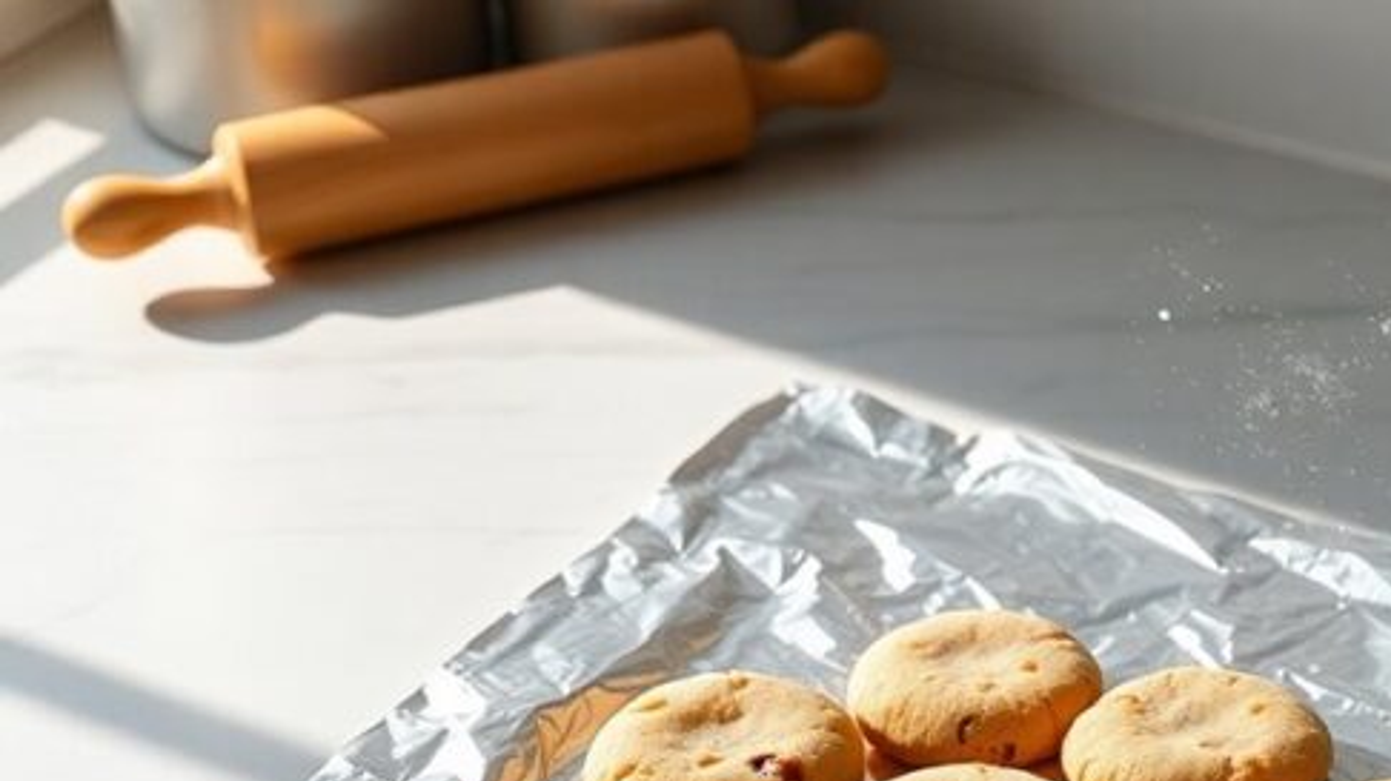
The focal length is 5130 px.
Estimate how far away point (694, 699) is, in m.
1.38
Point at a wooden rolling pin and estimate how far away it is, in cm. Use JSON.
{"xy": [473, 147], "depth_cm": 159.3}
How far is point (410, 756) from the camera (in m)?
1.38
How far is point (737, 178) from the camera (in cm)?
164.7
